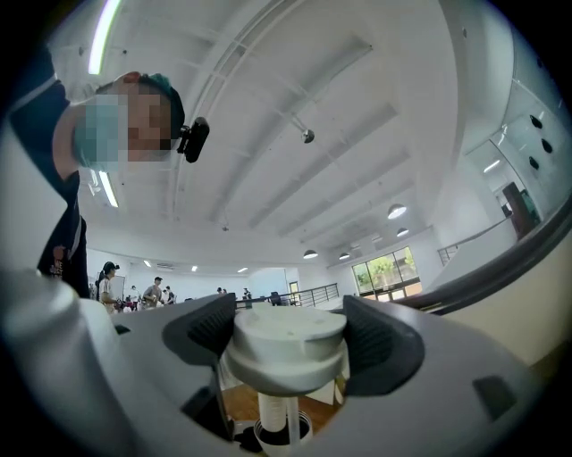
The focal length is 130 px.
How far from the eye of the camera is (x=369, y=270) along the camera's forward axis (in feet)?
17.706

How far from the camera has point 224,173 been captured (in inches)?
108.06

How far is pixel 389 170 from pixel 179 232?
620.3 centimetres

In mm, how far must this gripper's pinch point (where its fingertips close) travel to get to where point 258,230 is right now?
5059

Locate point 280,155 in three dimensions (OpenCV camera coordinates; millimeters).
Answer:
(-179, -1597, 2663)

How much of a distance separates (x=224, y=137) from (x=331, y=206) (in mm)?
3423

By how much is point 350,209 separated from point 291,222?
218.2cm

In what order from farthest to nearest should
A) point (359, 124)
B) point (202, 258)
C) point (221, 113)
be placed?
1. point (202, 258)
2. point (359, 124)
3. point (221, 113)

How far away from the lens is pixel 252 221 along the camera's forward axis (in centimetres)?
478.6

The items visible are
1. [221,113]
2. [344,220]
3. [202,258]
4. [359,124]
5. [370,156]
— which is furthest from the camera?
[344,220]

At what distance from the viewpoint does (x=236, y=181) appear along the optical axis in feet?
9.916

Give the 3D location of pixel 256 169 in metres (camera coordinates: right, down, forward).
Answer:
(-0.699, -1.320, 2.715)

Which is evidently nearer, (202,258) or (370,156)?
(370,156)

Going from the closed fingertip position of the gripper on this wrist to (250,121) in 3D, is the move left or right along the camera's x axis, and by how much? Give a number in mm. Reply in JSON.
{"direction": "left", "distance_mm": 637}

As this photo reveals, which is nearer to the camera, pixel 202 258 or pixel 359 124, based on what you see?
pixel 359 124

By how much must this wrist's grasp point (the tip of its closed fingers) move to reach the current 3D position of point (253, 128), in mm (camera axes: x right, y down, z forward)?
(-614, -1863, 1904)

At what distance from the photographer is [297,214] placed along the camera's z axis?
4.642m

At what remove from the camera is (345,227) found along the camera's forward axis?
519.0cm

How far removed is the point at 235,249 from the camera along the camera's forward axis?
13.985 feet

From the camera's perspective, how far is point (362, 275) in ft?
17.959

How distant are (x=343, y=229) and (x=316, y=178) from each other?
2.802 meters

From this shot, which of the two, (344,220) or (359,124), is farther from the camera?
(344,220)

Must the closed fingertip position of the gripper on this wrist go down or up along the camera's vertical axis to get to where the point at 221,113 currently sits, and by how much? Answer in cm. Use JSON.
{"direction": "up", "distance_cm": 191.9}

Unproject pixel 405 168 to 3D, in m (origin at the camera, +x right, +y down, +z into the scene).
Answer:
(3.329, -1.778, 2.939)

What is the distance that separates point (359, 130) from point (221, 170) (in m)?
3.109

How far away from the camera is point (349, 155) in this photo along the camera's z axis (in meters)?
2.805

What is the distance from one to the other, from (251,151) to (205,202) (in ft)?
6.438
